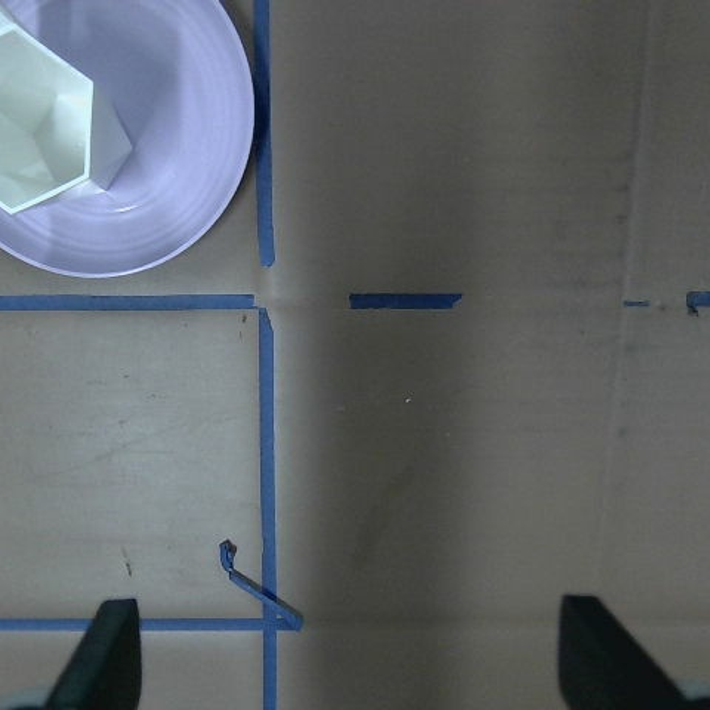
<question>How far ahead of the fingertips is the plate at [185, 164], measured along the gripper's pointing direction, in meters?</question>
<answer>About 0.29 meters along the axis.</answer>
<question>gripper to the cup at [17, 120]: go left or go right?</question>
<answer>Easy: left.</answer>
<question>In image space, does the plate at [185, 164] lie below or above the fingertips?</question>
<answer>In the picture, the plate at [185, 164] is above the fingertips.</answer>
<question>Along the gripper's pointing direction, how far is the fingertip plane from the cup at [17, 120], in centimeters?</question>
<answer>26 centimeters along the approach axis.</answer>
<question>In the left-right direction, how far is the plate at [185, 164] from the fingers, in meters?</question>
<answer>0.08 meters to the left, roughly.</answer>
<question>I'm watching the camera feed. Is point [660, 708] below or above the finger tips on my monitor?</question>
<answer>In the picture, point [660, 708] is below the finger tips.</answer>
